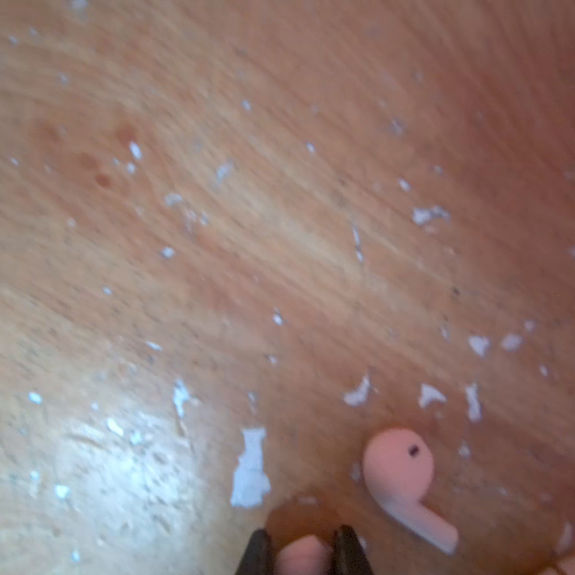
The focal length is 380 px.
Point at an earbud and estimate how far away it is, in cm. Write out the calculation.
Pixel: (397, 460)
Endpoints: (386, 431), (421, 536)
Size in pixels = √((421 − 386)² + (536 − 431)²) = 111 px
Real size ≈ 2.6 cm
Distance from the camera = focal length × real size ÷ size in pixels = 380 × 2.6 ÷ 111 = 8.9 cm
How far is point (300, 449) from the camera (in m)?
0.097
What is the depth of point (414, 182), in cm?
9.4
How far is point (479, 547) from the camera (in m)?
0.099
